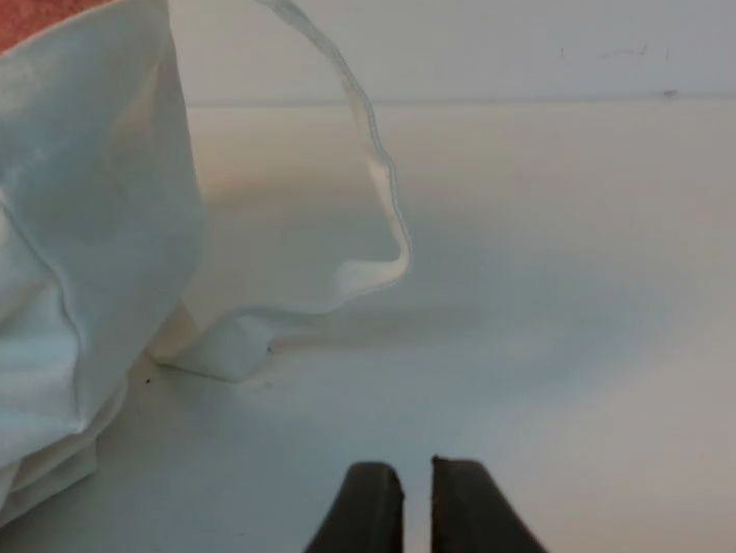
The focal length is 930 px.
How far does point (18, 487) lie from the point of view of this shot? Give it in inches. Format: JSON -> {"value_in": 10.9}
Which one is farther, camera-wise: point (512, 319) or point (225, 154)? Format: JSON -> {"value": "point (225, 154)"}
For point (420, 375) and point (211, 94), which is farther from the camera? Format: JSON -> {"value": "point (211, 94)"}
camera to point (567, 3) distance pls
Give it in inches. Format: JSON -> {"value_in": 21.3}
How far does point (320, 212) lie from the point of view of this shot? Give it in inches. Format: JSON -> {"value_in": 18.7}
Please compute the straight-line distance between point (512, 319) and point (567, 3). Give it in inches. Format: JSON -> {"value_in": 9.3}
